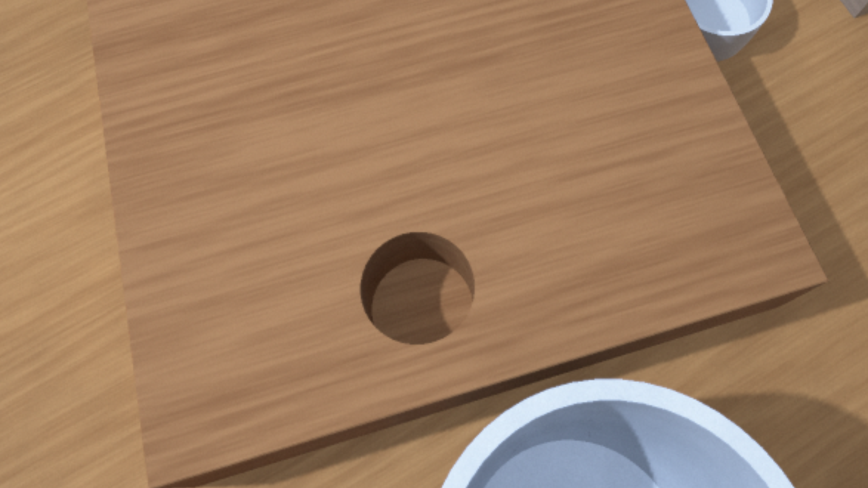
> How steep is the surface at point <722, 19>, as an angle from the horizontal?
0°
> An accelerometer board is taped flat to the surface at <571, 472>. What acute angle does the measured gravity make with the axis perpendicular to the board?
0°
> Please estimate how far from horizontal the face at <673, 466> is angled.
84°
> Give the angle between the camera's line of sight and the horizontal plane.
73°
